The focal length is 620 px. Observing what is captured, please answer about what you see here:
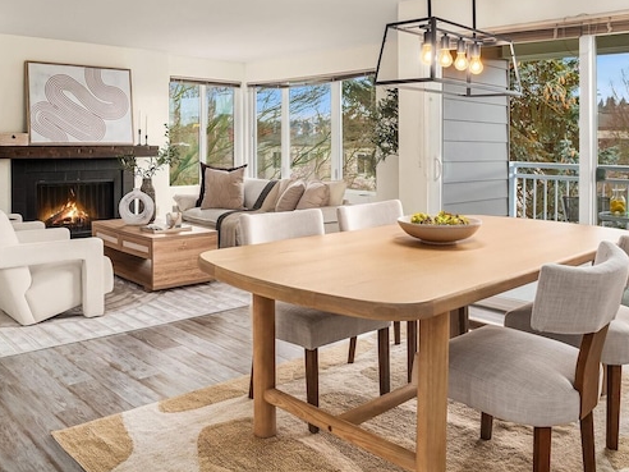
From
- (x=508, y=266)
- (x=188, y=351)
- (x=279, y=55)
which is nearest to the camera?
(x=508, y=266)

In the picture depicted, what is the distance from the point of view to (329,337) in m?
2.59

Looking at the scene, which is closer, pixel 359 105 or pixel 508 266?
pixel 508 266

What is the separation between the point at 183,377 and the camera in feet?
10.6

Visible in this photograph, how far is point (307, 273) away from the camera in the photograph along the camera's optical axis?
210 cm

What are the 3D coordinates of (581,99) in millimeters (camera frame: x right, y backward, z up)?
(1826, -4231, 937)

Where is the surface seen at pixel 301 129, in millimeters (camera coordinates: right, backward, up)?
(-185, -8583, 1468)

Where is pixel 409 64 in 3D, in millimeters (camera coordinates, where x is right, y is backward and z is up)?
(805, -5233, 1448)

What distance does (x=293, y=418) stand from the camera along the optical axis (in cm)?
273

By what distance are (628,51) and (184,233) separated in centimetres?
361

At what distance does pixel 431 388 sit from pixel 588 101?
121 inches

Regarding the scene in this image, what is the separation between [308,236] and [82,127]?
511 cm

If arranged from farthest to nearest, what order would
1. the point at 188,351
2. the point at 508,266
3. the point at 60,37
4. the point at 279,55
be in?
the point at 279,55, the point at 60,37, the point at 188,351, the point at 508,266

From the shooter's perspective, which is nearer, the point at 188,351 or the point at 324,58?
the point at 188,351

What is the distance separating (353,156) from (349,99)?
0.73m

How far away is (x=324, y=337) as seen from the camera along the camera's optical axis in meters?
2.56

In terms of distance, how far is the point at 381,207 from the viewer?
12.0ft

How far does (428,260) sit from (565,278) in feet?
2.17

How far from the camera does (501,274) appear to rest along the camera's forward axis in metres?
2.07

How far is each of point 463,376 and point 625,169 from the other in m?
2.78

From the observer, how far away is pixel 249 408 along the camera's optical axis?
9.20 feet

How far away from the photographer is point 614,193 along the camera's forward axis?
4180 millimetres
